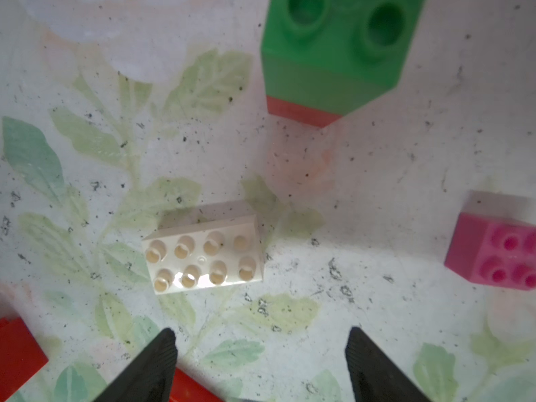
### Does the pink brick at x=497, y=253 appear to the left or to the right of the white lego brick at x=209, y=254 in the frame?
Right.

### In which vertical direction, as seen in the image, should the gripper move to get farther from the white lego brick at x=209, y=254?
Down.

